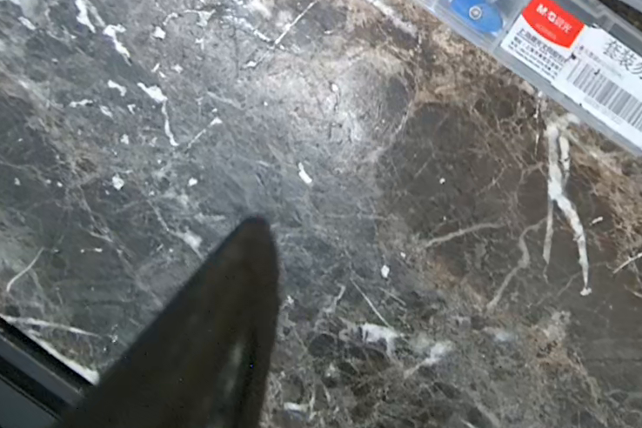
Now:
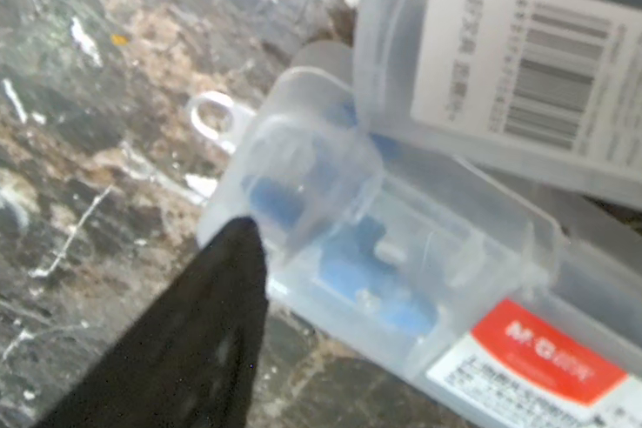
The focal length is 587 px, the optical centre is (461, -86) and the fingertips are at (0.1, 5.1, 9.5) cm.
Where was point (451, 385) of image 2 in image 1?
[511, 49]
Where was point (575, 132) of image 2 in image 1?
out of view
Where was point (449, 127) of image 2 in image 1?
out of view
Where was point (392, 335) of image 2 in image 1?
[486, 29]
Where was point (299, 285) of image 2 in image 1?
[446, 6]
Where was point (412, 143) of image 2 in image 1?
out of view
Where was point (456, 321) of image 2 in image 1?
[515, 10]
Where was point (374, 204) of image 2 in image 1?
out of view
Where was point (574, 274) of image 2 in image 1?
out of view
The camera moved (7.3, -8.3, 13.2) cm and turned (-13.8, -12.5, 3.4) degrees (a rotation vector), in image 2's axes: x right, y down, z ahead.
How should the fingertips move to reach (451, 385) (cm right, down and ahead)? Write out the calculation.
Match in image 1: (511, 49)
Lens distortion: small
Corrected for the turn = (511, 49) rotated by (13.8, 12.5, -3.4) degrees = (646, -100)
Disparity in y = -100 - 385 = -485 px
Pixels from centre = -100 - (-86) = -14 px
Depth = (focal length * move down - pixels from centre * move ahead) / disparity = (587 * (-8.3) - (-14) * 13.2) / (-485) = (-4872.1 - (-184.8)) / (-485) = -4687.3 / (-485) = 9.7 cm
Right of the camera: about -0.2 cm
Down from the camera: about 7.2 cm
From the fingertips = (right, down, depth) - fingertips = (-0.2, 7.2, 9.7) - (0.1, 5.1, 9.5) = (-0.3, 2.1, 0.2) cm
If I closed now, would that point be between the fingertips? no
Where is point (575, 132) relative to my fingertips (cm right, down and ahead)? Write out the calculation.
Match in image 1: out of view, so can't triangulate
Depth by eye: about 7.6 cm
Right of the camera: about 1.5 cm
Down from the camera: about 2.6 cm
From the fingertips = (right, down, depth) - fingertips = (1.5, 2.6, 7.6) - (0.1, 5.1, 9.5) = (1.4, -2.5, -1.9) cm
If I closed now, would that point be between the fingertips? no
